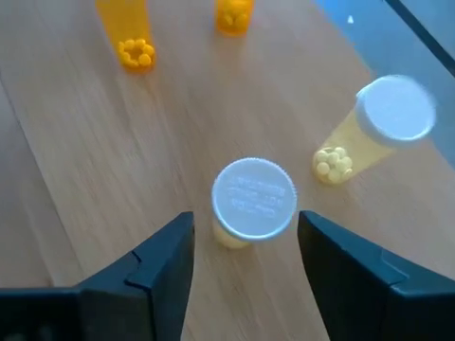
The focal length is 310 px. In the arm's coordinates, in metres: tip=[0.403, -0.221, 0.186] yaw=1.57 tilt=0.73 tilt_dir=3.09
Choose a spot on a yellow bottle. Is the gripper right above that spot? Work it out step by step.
Yellow bottle: at (251, 202)
Going straight down, the gripper lands at: (251, 222)
Offset right in the image ≈ -0.002 m
Offset up in the image ≈ 0.003 m
Image right, in the arm's axes = (cos(yaw), sin(yaw)) = (cos(1.57), sin(1.57)) = (0.001, 1.000)
Image up, in the arm's axes = (-sin(yaw), cos(yaw)) = (-1.000, 0.001)
Move = offset right × image right + offset up × image up = -0.002 × (0.001, 1.000) + 0.003 × (-1.000, 0.001) = (-0.003, -0.002) m
New position = tip + move = (0.403, -0.221) + (-0.003, -0.002) = (0.400, -0.223) m
Distance to move = √((-0.003)² + (-0.002)²) = 0.004 m
Lined up (within 0.02 m)? 0.004 < 0.02, so yes
